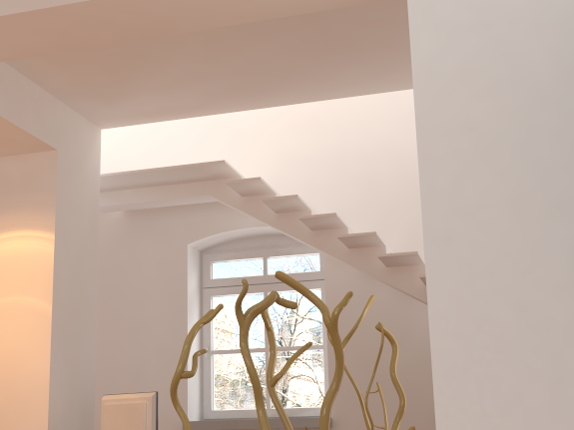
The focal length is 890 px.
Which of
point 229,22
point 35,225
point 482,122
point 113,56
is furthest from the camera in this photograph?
point 35,225

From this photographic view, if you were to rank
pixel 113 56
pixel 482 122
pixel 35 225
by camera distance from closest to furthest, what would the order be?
pixel 482 122, pixel 113 56, pixel 35 225

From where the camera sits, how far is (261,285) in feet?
27.4

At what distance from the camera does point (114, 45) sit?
19.2 feet

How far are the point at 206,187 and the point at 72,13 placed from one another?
10.5ft

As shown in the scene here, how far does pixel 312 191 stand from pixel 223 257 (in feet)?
3.76

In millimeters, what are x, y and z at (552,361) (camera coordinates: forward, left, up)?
(1121, -333, -184)

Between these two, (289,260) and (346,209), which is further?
(289,260)

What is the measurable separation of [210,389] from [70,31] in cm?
440

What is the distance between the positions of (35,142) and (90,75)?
66cm

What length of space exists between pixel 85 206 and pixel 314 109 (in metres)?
2.43

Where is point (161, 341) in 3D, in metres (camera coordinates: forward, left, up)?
(8.12, 1.16, -1.17)

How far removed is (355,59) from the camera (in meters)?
6.19

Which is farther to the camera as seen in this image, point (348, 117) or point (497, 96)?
point (348, 117)

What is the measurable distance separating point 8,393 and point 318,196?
3234 mm

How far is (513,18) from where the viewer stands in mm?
1237

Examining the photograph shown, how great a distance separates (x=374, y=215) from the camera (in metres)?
7.87

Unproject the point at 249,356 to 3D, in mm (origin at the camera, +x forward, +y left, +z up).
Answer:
(1328, 57, -213)

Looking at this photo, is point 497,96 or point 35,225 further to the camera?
point 35,225

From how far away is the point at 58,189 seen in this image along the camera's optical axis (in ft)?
21.6

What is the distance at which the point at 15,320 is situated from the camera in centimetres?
640

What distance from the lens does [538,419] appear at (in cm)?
111

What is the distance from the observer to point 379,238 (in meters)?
6.83
